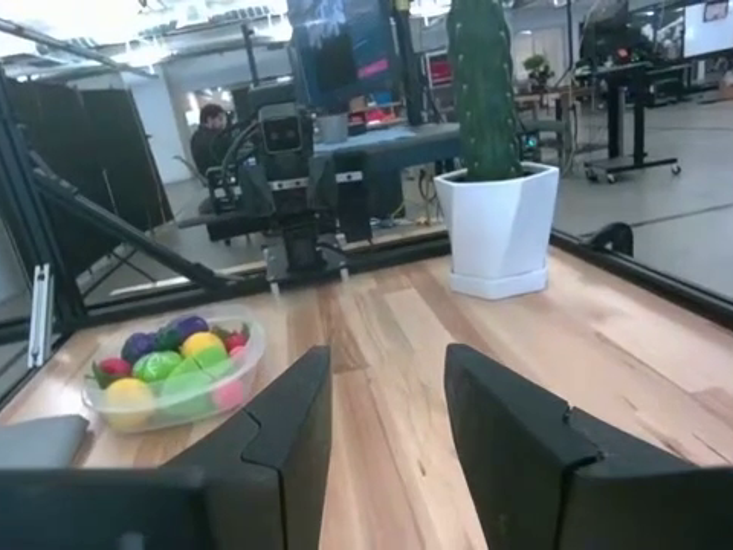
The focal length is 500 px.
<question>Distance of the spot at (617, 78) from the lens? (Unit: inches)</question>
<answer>About 169.2 in</answer>
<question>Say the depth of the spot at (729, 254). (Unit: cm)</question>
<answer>About 266.5 cm</answer>
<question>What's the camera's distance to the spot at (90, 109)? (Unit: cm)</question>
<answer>About 402.8 cm</answer>
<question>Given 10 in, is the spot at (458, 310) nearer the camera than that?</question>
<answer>No</answer>
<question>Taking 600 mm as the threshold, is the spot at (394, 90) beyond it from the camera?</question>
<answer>Yes</answer>
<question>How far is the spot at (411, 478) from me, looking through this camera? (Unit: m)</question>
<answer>About 0.340 m</answer>
